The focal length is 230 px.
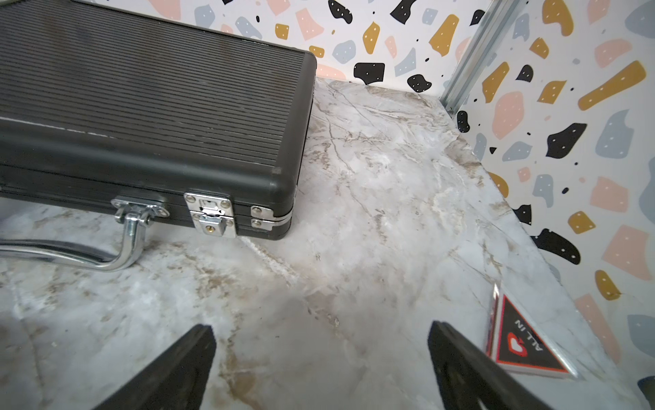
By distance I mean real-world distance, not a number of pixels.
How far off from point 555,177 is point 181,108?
400mm

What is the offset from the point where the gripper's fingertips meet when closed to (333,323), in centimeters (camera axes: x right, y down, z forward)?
(0.7, 2.5, 6.1)

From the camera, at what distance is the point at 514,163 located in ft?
1.076

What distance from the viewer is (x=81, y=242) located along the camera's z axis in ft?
0.520

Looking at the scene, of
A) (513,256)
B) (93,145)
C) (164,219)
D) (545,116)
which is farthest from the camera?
(545,116)

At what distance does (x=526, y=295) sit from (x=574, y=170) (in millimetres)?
168

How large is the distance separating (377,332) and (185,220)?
150 millimetres

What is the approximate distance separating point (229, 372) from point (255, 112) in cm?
15.9

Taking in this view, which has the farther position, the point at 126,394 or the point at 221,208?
the point at 221,208

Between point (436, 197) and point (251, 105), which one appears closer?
point (251, 105)

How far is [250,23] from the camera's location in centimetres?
36.1

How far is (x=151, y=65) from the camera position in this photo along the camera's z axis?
18.7cm

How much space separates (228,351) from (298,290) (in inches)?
2.11

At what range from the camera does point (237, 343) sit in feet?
0.459

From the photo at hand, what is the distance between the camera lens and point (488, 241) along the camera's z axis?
0.224m

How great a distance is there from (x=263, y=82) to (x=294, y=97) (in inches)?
1.28

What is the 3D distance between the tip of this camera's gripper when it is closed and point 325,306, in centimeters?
6.9

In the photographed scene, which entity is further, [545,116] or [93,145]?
[545,116]

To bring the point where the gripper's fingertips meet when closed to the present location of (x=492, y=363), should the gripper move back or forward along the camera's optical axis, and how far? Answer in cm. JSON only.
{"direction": "back", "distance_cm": 2.4}

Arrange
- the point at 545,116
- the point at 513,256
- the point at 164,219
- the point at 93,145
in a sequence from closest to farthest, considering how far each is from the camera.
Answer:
the point at 93,145, the point at 164,219, the point at 513,256, the point at 545,116

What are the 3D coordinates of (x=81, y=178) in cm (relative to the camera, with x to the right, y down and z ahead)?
(-14.7, -1.4, 14.0)

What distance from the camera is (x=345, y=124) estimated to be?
11.94 inches

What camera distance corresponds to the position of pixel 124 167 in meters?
0.132

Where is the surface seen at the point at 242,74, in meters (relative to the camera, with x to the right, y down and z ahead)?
(-0.071, -0.106, 0.204)

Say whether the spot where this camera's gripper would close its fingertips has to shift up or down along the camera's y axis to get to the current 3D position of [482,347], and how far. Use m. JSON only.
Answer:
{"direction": "down", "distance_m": 0.045}

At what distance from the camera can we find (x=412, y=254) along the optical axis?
20.0 centimetres

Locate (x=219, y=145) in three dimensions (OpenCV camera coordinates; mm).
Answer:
(-65, -35, 146)
